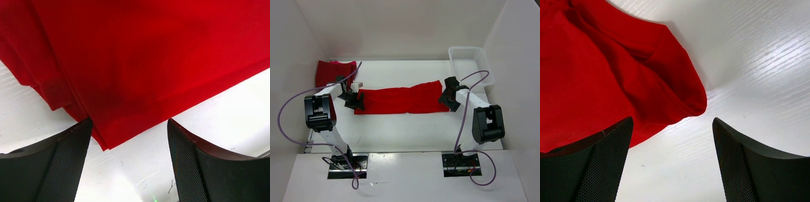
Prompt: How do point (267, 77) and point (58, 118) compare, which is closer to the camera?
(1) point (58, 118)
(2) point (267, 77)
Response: 1

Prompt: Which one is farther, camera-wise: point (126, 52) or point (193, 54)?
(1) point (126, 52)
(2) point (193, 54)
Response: 2

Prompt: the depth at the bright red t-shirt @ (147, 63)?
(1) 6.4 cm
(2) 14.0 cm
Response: 2

